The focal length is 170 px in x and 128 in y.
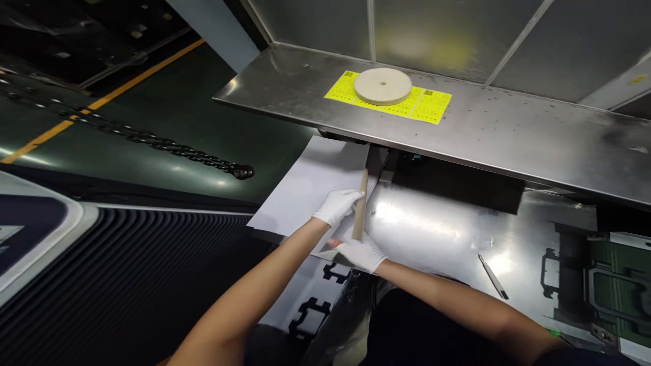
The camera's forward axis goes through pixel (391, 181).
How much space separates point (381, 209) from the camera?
61.3cm

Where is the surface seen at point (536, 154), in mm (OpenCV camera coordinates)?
(222, -55, 254)

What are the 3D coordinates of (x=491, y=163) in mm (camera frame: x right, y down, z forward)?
(149, -36, 248)

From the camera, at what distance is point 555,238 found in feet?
1.99

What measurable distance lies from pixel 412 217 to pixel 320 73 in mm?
568

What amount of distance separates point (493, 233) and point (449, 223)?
16.4 centimetres

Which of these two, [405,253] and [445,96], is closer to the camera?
[445,96]

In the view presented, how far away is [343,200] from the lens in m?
0.37

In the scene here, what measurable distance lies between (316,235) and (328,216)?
0.171 feet

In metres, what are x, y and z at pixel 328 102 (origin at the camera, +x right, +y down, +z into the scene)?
(-0.107, -0.177, 0.281)

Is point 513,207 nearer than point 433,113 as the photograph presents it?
No

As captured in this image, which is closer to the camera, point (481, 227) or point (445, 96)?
point (445, 96)

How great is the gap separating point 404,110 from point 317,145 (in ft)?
1.60

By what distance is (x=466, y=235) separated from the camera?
0.59 meters

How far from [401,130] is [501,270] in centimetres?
67.8

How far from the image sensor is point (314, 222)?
0.33 m

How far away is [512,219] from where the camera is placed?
0.63 m

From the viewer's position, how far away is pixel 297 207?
22.58 inches

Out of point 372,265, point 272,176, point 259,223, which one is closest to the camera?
point 372,265

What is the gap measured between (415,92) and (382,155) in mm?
380

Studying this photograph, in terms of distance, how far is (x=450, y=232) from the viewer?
0.59 meters

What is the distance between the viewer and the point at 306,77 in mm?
302

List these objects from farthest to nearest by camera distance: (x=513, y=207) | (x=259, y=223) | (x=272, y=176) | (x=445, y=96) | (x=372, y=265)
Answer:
1. (x=272, y=176)
2. (x=513, y=207)
3. (x=259, y=223)
4. (x=372, y=265)
5. (x=445, y=96)
